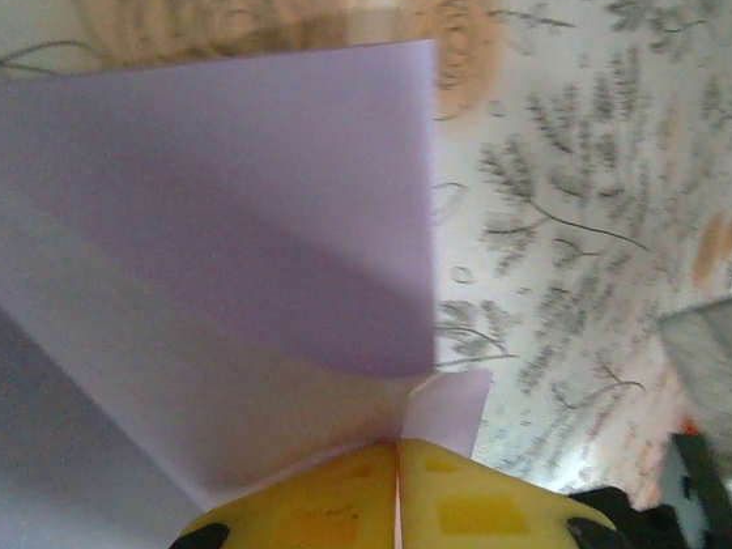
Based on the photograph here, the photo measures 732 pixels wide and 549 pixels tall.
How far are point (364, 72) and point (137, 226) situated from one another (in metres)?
0.042

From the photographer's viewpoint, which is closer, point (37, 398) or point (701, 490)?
point (37, 398)

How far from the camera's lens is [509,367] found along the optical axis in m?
0.142

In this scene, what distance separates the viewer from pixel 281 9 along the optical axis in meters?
0.072

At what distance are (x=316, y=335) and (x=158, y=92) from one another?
0.149ft

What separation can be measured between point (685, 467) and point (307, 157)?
0.425 feet

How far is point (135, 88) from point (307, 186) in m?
0.027

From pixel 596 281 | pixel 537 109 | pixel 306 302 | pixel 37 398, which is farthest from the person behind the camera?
pixel 596 281

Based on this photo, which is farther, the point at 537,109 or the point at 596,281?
the point at 596,281

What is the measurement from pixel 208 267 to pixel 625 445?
0.788 ft

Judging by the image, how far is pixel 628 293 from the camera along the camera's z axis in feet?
0.619

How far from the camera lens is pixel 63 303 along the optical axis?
0.063 m

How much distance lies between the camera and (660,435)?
284mm

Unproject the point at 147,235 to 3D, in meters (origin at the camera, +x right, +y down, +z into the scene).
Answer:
(-0.028, -0.005, 0.067)

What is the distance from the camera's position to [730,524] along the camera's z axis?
117mm

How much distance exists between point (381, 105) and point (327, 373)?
0.156 feet

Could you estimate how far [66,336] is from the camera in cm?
6.5

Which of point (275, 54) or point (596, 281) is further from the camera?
point (596, 281)

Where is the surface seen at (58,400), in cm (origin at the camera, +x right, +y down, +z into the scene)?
(-3.9, 1.6, 6.6)

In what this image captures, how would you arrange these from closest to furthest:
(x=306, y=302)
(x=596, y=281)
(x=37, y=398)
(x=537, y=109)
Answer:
(x=37, y=398) → (x=306, y=302) → (x=537, y=109) → (x=596, y=281)

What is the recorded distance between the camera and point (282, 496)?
7.2 centimetres

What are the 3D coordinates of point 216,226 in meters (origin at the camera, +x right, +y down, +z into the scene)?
(-0.021, -0.007, 0.073)

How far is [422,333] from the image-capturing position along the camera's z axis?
4.37 inches
